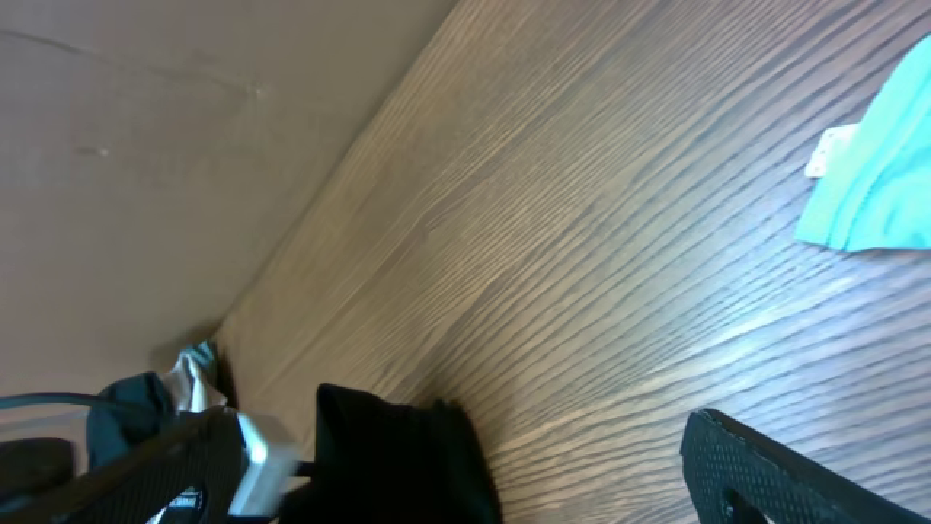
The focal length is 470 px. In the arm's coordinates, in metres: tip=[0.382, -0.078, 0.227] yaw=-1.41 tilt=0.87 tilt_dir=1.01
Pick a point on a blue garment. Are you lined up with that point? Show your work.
Blue garment: pixel (867, 210)
Where the gripper would land if lowered straight down: (739, 352)
Offset right in the image ≈ 0.062 m
Offset up in the image ≈ 0.069 m
Image right, in the arm's axes = (cos(yaw), sin(yaw)) = (cos(-1.41), sin(-1.41)) = (0.160, -0.987)
Image up, in the arm's axes = (-sin(yaw), cos(yaw)) = (0.987, 0.160)
Move = offset right × image right + offset up × image up = 0.062 × (0.160, -0.987) + 0.069 × (0.987, 0.160) = (0.078, -0.050) m
Target = tip + move = (0.382, -0.078) + (0.078, -0.050) = (0.460, -0.128) m
Distance to move = √(0.078² + (-0.050)²) = 0.093 m
Lined up (within 0.02 m)? 0.093 ≥ 0.02, so no
